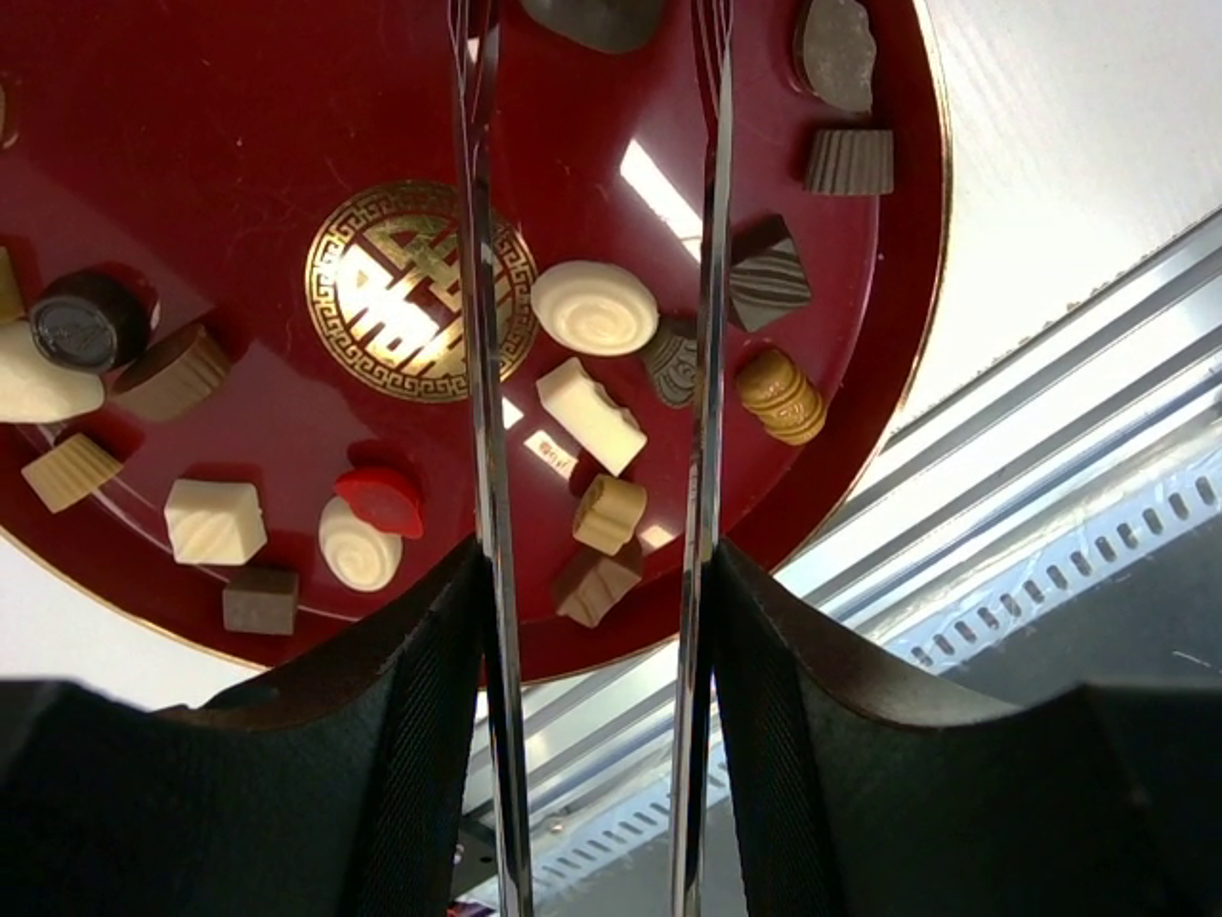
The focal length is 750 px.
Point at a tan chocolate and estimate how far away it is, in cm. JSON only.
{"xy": [774, 390], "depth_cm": 24.0}
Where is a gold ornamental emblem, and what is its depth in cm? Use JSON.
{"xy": [384, 295], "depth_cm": 22.5}
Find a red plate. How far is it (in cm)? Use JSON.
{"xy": [188, 138], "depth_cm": 19.7}
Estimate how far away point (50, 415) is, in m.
0.22
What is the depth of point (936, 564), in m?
0.31
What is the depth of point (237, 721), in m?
0.06
